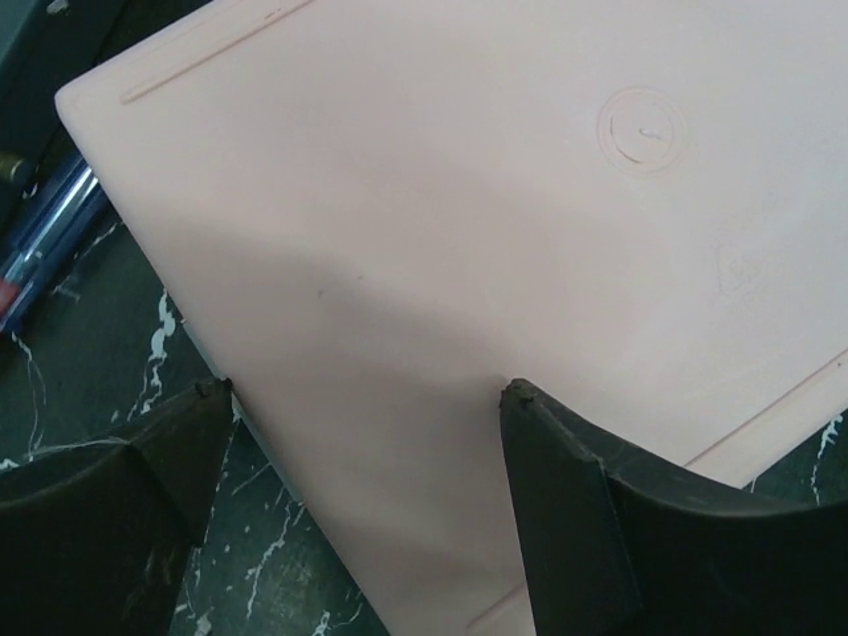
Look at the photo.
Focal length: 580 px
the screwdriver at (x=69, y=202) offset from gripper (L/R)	left 11 cm
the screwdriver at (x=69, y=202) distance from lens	21 cm
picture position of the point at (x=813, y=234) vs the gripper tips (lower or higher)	higher
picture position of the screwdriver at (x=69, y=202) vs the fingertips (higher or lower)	higher
